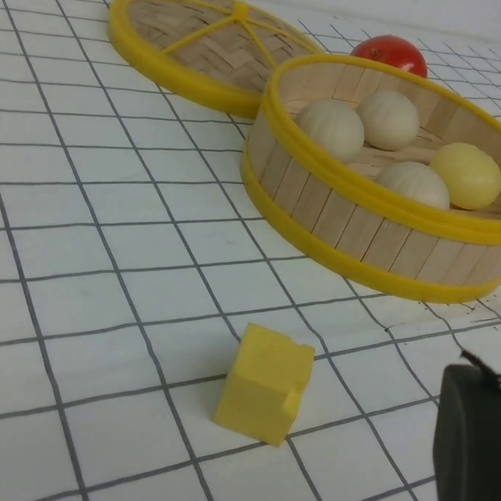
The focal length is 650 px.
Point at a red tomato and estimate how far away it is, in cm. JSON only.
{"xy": [387, 48], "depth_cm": 58.0}
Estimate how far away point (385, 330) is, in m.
0.390
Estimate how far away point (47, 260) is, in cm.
34.1
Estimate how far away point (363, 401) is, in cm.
34.1
